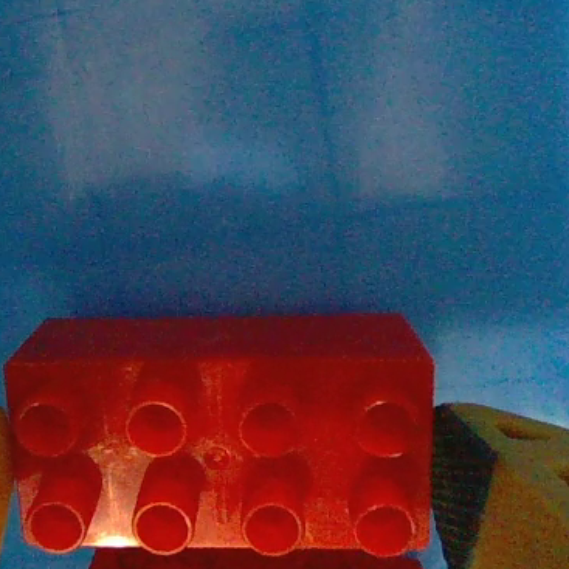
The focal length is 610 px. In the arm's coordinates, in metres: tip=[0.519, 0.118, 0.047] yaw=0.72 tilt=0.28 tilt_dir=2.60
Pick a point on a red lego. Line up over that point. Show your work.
Red lego: at (268, 433)
Going straight down, the gripper lands at: (221, 439)
Error right in the image ≈ 0.007 m
Error up in the image ≈ 0.008 m
Image right, in the arm's axes = (cos(yaw), sin(yaw)) = (cos(0.72), sin(0.72)) = (0.752, 0.659)
Image up, in the arm's axes = (-sin(yaw), cos(yaw)) = (-0.659, 0.752)
Move = error right · image right + error up · image up = 0.007 · (0.752, 0.659) + 0.008 · (-0.659, 0.752) = (0.000, 0.011) m
Goal = tip + move = (0.519, 0.118) + (0.000, 0.011) = (0.519, 0.129) m
Distance to move = √(0.000² + 0.011²) = 0.011 m
Lined up to begin with (within 0.02 m)? 0.011 < 0.02, so yes
